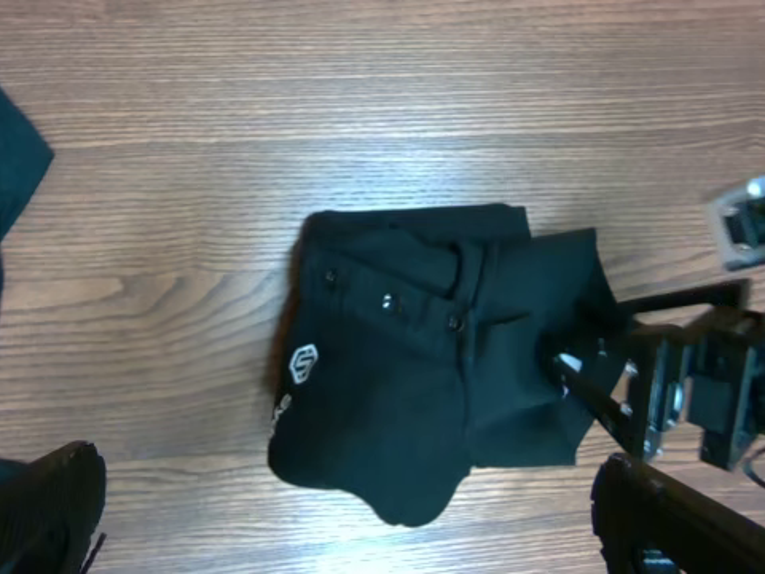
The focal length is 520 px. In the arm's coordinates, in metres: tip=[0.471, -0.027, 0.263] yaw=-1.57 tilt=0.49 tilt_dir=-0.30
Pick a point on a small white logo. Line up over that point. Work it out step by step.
Small white logo: pixel (306, 356)
Going straight down, the gripper lands at: (293, 347)
Gap right in the picture ≈ 0.008 m
Gap up in the picture ≈ -0.005 m
Picture right, in the arm's axes = (cos(yaw), sin(yaw)) = (cos(-1.57), sin(-1.57)) = (0.001, -1.000)
Picture up, in the arm's axes = (-sin(yaw), cos(yaw)) = (1.000, 0.001)
Move = gap right · picture right + gap up · picture up = 0.008 · (0.001, -1.000) + (-0.005) · (1.000, 0.001) = (-0.005, -0.008) m
Target = tip + move = (0.471, -0.027) + (-0.005, -0.008) = (0.466, -0.035) m
Distance to move = √((-0.005)² + (-0.008)²) = 0.009 m
Already lined up (within 0.02 m)? 0.009 < 0.02, so yes
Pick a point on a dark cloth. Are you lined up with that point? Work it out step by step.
Dark cloth: pixel (437, 295)
Going straight down, the gripper lands at: (293, 347)
Gap right in the picture ≈ 0.078 m
Gap up in the picture ≈ 0.032 m
Picture right, in the arm's axes = (cos(yaw), sin(yaw)) = (cos(-1.57), sin(-1.57)) = (0.001, -1.000)
Picture up, in the arm's axes = (-sin(yaw), cos(yaw)) = (1.000, 0.001)
Move = gap right · picture right + gap up · picture up = 0.078 · (0.001, -1.000) + 0.032 · (1.000, 0.001) = (0.032, -0.078) m
Target = tip + move = (0.471, -0.027) + (0.032, -0.078) = (0.503, -0.105) m
Distance to move = √(0.032² + (-0.078)²) = 0.084 m
Lined up (within 0.02 m)? 0.084 ≥ 0.02, so no
